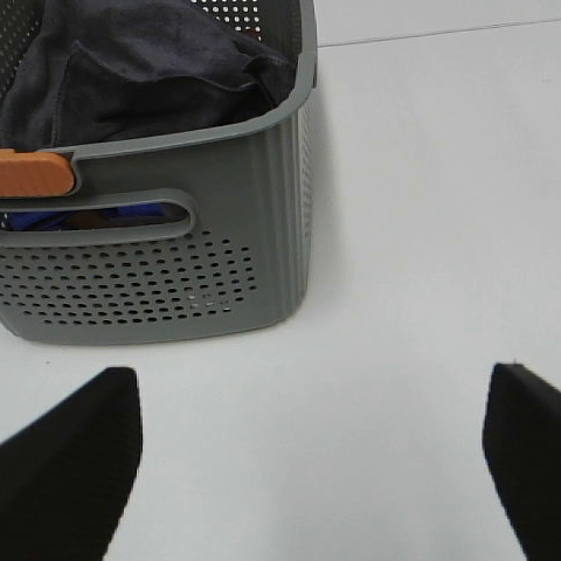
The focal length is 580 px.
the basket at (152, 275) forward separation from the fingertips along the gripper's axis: 23.0 centimeters.
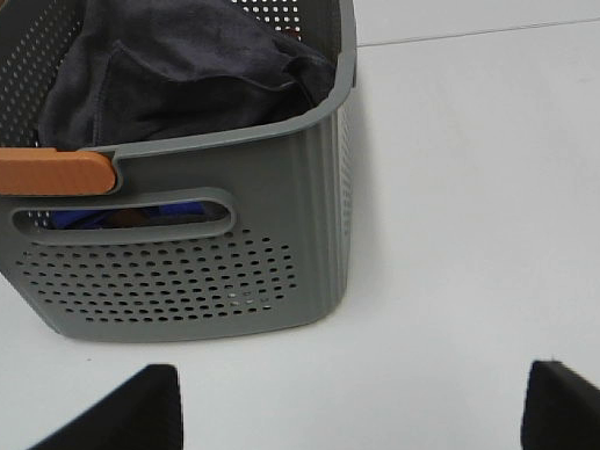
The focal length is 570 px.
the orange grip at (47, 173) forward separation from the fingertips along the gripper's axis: 17.5 centimeters.
